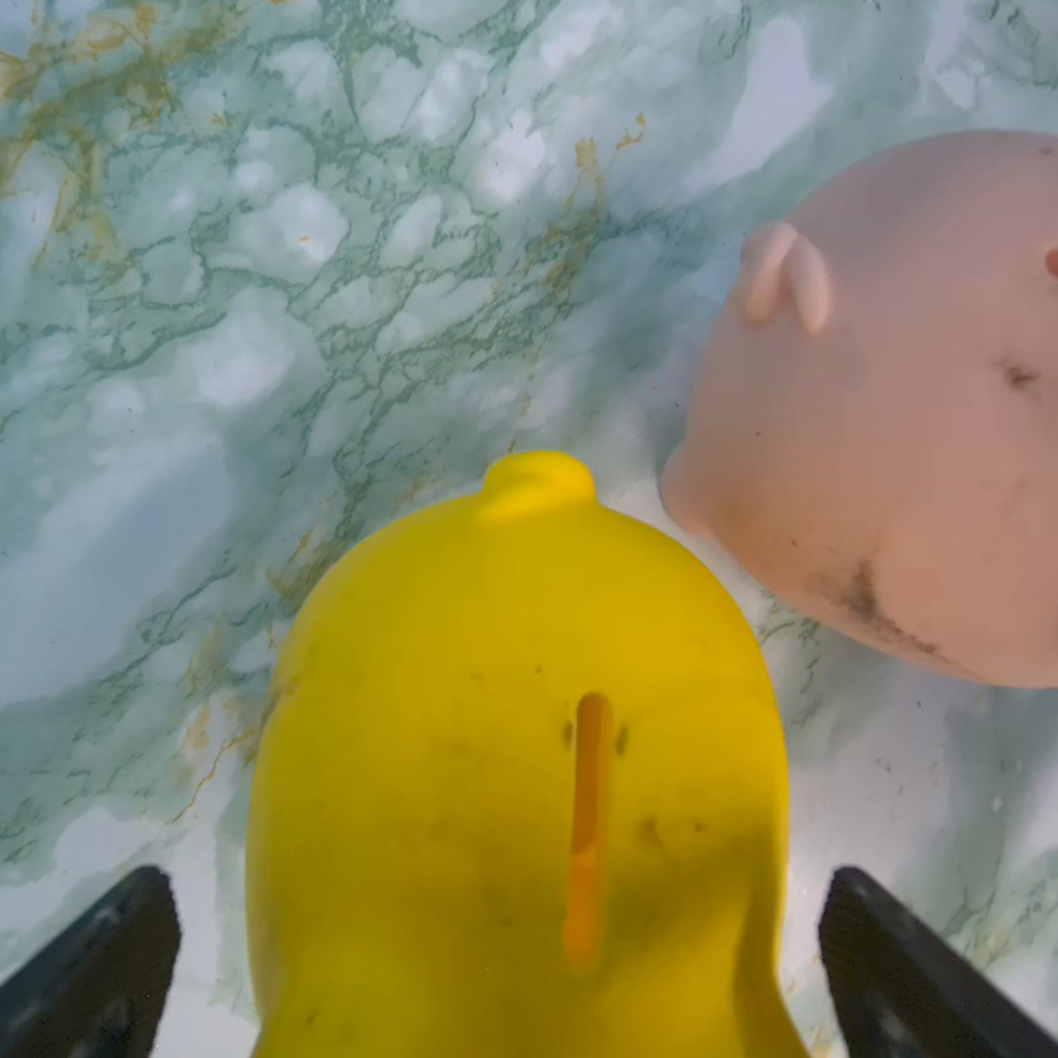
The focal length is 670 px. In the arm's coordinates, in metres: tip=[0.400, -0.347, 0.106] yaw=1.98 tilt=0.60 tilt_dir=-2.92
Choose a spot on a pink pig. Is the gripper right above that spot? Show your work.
Pink pig: at (1027, 388)
Going straight down, the gripper lands at: (485, 904)
Error right in the picture ≈ 0.088 m
Error up in the picture ≈ 0.072 m
Picture right, in the arm's axes = (cos(yaw), sin(yaw)) = (cos(1.98), sin(1.98)) = (-0.398, 0.917)
Picture up, in the arm's axes = (-sin(yaw), cos(yaw)) = (-0.917, -0.398)
Move = error right × picture right + error up × picture up = 0.088 × (-0.398, 0.917) + 0.072 × (-0.917, -0.398) = (-0.101, 0.052) m
New position = tip + move = (0.400, -0.347) + (-0.101, 0.052) = (0.299, -0.295) m
Distance to move = √((-0.101)² + 0.052²) = 0.114 m
Lined up (within 0.02 m)? 0.114 ≥ 0.02, so no
